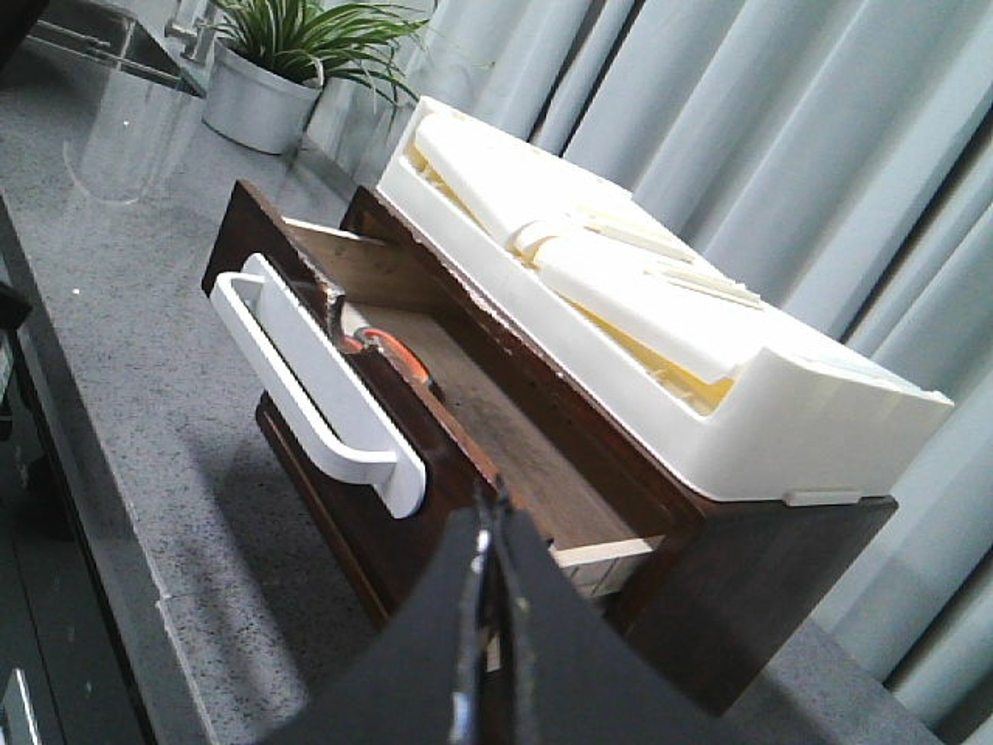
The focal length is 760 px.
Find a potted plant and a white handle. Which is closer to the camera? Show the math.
Potted plant: pixel (276, 50), depth ≈ 125.9 cm
White handle: pixel (315, 388), depth ≈ 38.0 cm
Compare the depths: 38.0 < 125.9
Closer: white handle
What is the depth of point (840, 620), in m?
0.74
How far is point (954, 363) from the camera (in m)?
0.72
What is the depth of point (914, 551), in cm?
69.5
